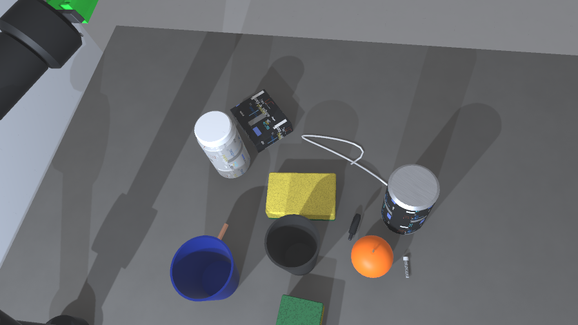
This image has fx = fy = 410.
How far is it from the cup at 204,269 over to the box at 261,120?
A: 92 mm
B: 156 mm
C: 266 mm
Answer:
C: 266 mm
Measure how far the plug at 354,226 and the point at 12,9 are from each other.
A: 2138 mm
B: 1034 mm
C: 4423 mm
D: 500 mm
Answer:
D: 500 mm
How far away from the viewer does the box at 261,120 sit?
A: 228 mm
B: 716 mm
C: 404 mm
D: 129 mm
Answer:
B: 716 mm
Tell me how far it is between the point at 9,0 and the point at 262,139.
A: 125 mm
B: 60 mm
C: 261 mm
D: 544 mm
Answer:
D: 544 mm
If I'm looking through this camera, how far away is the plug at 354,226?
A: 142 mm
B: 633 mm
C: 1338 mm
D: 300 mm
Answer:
B: 633 mm
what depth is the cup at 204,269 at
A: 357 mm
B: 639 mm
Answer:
B: 639 mm
